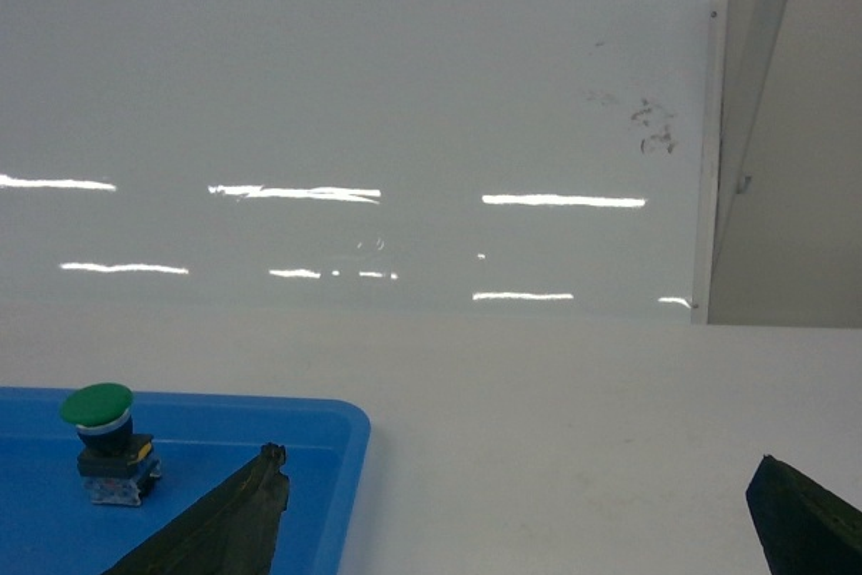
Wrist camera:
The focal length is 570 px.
**depth from camera for the tray
Answer in cm. Roughly is fine. Spell it out.**
thirty-five centimetres

**Euclidean distance, fingertips → the green button? Answer in cm. Roughly is fine. Spell it out.**
thirty-three centimetres

**how far left-right is the tray relative to the hand
Answer in cm. Roughly is fine. Spell it out.**
left twenty-five centimetres

**quick one: wrist camera frame, up or down for the fingers to point at the tray**
down

